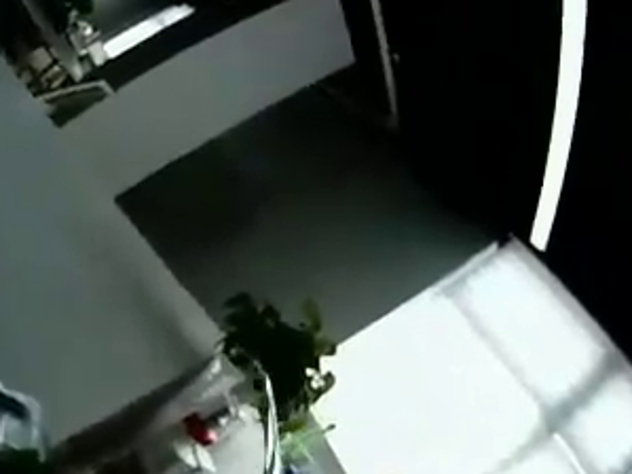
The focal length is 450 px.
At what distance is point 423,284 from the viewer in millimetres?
2911

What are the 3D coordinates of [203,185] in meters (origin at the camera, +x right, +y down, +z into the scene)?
(-0.938, -0.449, 3.695)

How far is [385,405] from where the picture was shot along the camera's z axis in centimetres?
249.5

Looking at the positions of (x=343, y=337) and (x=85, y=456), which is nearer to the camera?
(x=85, y=456)

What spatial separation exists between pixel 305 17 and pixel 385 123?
1211 mm

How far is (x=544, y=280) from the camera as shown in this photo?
9.029 feet

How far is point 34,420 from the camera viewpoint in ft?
1.015

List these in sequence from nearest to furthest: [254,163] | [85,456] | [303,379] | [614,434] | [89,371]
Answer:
[85,456], [89,371], [303,379], [614,434], [254,163]

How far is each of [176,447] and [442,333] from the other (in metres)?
2.608

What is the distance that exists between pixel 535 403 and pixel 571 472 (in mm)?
487

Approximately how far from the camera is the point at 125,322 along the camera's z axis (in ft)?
2.374

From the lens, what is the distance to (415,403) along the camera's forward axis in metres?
2.466

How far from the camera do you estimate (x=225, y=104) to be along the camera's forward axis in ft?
10.039

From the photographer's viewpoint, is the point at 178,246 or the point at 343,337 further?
the point at 178,246

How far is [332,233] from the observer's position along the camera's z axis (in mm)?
3240

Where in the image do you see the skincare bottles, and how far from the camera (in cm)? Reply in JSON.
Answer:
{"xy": [165, 462], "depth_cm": 29.5}

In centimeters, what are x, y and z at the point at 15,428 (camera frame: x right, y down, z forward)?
(-23.9, 15.1, 27.6)

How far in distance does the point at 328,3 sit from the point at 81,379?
3.154 m
